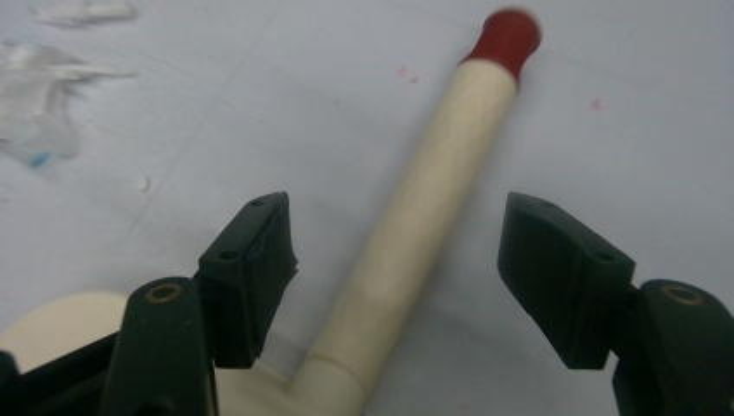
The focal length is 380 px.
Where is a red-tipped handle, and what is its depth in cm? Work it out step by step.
Pixel: (508, 42)
Endpoints: (484, 30), (528, 55)
Apparent span = sqrt((528 - 484)**2 + (55 - 30)**2) = 51 px
Real span ~ 1.9 cm
Depth = focal length * real span / apparent span = 380 * 1.9 / 51 = 14.2 cm
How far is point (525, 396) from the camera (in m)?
0.115
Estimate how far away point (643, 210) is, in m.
0.136
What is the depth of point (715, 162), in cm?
14.3
